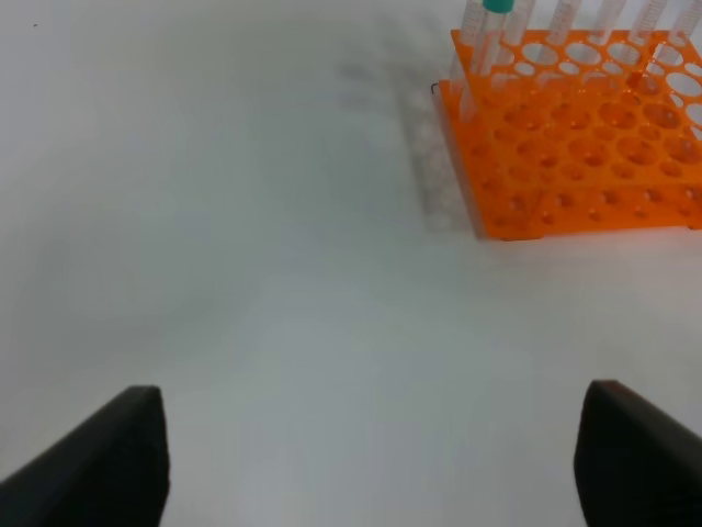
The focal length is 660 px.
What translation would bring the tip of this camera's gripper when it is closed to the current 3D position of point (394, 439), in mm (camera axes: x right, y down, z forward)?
(16, 60, 226)

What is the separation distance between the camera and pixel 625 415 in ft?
0.351

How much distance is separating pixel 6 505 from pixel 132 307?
307 millimetres

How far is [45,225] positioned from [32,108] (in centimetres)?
11.0

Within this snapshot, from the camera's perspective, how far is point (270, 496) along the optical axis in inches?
12.78

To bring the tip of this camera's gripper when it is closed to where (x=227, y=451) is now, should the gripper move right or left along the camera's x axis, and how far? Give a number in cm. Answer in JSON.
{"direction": "left", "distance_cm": 6.9}

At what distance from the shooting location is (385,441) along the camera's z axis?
13.75 inches

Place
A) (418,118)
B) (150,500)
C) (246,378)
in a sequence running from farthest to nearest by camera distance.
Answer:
(418,118)
(246,378)
(150,500)

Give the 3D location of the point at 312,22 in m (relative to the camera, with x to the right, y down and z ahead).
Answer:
(-0.039, -0.209, 0.570)

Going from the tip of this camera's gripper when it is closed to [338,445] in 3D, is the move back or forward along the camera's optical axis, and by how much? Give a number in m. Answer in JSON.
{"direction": "forward", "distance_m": 0.221}

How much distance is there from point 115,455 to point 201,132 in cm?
40.0

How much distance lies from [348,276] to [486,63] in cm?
18.1

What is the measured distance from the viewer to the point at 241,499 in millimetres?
322

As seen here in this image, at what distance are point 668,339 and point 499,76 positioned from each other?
216 mm

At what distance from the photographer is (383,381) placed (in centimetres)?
37.0

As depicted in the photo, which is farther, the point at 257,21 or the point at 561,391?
the point at 257,21

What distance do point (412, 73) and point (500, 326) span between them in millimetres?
244

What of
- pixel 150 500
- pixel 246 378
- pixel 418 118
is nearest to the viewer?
pixel 150 500

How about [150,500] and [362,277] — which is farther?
[362,277]

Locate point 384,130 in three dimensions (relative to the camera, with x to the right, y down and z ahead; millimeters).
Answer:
(20, -103, 499)

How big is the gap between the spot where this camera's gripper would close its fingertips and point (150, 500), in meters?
0.041

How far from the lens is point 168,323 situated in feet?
1.235

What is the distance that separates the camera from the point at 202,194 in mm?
438

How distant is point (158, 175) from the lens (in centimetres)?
44.3

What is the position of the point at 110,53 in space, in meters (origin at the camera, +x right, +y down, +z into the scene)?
(-0.189, -0.163, 0.512)

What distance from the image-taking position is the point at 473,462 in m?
0.348
